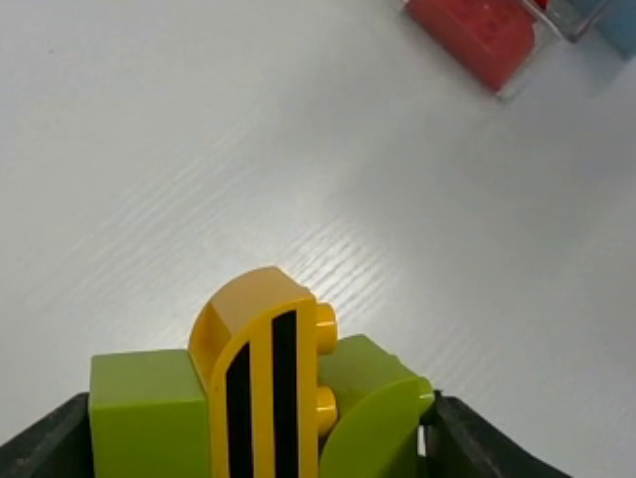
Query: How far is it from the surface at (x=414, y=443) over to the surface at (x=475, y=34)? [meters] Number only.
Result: 0.285
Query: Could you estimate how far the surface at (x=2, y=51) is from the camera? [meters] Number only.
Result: 0.338
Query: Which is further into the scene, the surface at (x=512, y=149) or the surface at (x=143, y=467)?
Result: surface at (x=512, y=149)
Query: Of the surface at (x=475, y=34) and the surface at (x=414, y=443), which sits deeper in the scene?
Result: surface at (x=475, y=34)
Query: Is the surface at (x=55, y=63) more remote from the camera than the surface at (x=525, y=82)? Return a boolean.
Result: false
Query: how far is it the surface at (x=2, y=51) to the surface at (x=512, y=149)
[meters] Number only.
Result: 0.241
